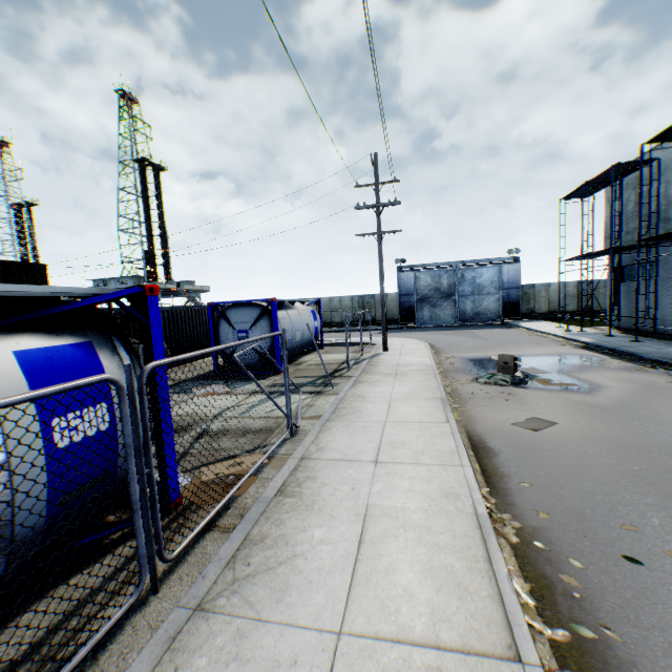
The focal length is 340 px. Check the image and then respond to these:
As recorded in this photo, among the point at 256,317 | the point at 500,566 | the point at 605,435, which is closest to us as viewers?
the point at 500,566

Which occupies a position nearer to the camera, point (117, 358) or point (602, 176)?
point (117, 358)

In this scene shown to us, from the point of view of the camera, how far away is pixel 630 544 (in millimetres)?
3725

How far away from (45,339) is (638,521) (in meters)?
6.92

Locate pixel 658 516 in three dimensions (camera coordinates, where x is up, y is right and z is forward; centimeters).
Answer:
(-223, 399, 415)

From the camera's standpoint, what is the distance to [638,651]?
2.63 meters

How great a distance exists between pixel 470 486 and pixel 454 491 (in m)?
0.29

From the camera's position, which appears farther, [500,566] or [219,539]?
[219,539]

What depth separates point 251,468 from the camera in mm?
5191

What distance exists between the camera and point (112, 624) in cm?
273

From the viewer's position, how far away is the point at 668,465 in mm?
5289

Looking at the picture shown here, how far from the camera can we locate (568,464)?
5504 millimetres

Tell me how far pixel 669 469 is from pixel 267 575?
610cm

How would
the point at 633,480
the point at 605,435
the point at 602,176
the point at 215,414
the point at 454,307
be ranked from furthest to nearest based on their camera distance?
the point at 454,307, the point at 602,176, the point at 215,414, the point at 605,435, the point at 633,480

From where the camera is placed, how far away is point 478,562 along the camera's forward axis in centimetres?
335

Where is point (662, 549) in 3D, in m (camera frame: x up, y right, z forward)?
(-2.31, 3.52, 3.62)

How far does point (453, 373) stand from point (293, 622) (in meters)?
10.9

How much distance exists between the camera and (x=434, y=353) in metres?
17.3

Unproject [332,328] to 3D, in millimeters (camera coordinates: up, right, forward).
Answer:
(864, -403, 36844)

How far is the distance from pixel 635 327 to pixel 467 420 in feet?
45.7

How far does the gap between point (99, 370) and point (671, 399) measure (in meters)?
11.9

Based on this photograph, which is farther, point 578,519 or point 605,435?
point 605,435

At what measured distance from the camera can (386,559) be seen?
3.46 metres
